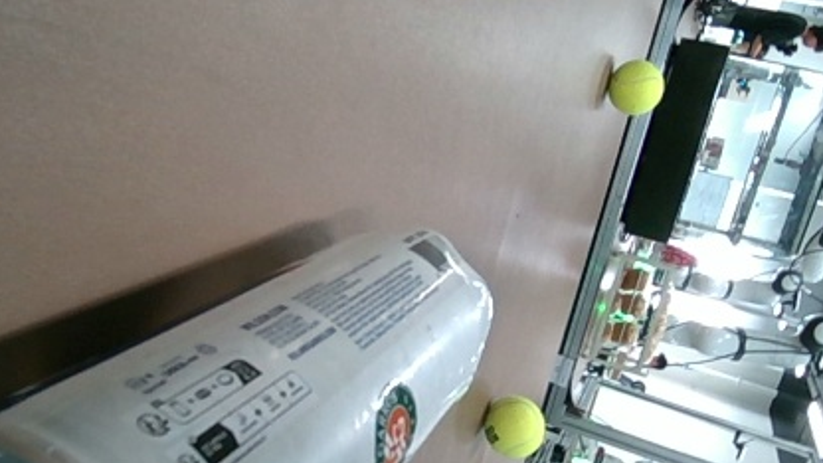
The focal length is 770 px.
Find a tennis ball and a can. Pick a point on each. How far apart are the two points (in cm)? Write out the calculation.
Tennis ball: at (636, 86), depth: about 95.5 cm
Can: at (210, 462), depth: about 14.2 cm
Offset in the image plane: about 46.1 cm
Depth offset = 95.5 - 14.2 = 81.3 cm
Distance = sqrt(offset in the image plane^2 + depth offset^2) = sqrt(46.1^2 + 81.3^2) = 93.5 cm
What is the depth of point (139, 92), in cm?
18.0
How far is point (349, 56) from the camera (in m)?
0.28
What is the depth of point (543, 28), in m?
0.55
